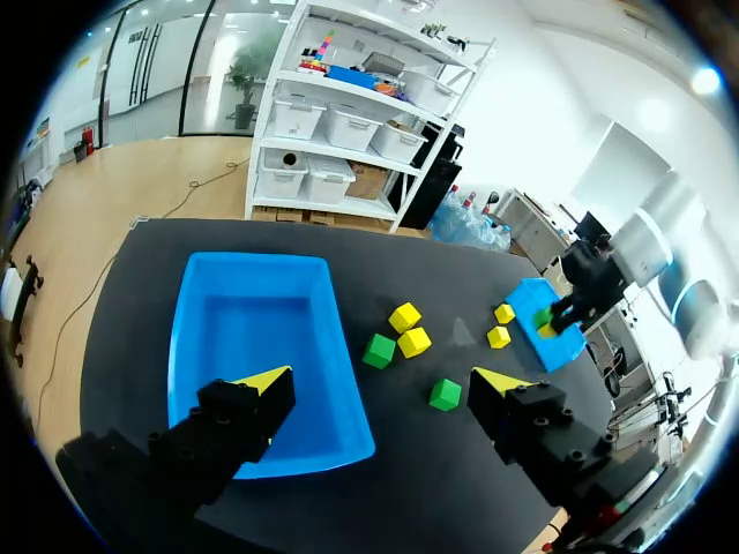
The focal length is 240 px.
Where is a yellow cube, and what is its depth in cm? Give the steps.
Position in the image: (413, 341)
Opposite edges: (400, 349), (426, 334)
Span in pixels = √((426 - 400)² + (349 - 334)²) = 30 px
Actual span ≈ 4.2 cm
Depth = focal length × actual span / span in pixels = 240 × 4.2 / 30 = 33.6 cm
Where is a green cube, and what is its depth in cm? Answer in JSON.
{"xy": [445, 395], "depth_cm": 27.6}
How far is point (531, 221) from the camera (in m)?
2.637
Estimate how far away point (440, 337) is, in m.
0.381
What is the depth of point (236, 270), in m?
0.251
